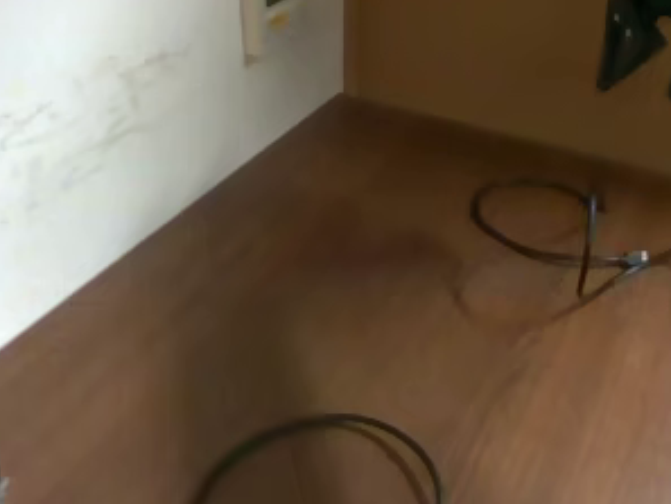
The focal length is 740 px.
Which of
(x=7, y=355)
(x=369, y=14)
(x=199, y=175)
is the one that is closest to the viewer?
(x=7, y=355)

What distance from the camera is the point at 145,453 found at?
23.30 inches

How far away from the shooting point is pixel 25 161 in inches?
25.14

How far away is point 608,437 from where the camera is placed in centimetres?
59.7

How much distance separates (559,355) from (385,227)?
0.252 meters

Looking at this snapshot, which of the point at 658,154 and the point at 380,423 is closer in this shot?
the point at 380,423

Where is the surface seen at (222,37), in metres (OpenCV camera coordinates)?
(-0.128, -0.244, 0.822)

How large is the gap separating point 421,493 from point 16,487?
11.87 inches

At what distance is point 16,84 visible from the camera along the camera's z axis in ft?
1.986

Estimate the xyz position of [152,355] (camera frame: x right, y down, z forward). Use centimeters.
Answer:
(-16.4, 9.2, 67.5)

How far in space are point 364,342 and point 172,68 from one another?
1.144 ft

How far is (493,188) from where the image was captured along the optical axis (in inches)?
35.45

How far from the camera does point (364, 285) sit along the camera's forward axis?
2.468 ft

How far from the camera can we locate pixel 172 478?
22.54 inches

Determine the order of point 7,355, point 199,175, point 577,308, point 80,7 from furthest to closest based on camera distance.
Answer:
point 199,175
point 577,308
point 7,355
point 80,7

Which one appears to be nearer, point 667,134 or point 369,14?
point 667,134

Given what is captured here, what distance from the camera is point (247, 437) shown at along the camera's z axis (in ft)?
1.975

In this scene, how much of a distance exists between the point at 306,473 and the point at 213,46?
0.478m

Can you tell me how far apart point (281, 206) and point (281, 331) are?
0.211 metres

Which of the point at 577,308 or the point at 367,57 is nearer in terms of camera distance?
the point at 577,308

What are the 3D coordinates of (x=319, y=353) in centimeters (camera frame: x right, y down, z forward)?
(-1.4, 9.1, 67.6)

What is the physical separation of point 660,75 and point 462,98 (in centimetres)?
27.1

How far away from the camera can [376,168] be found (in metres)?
0.942
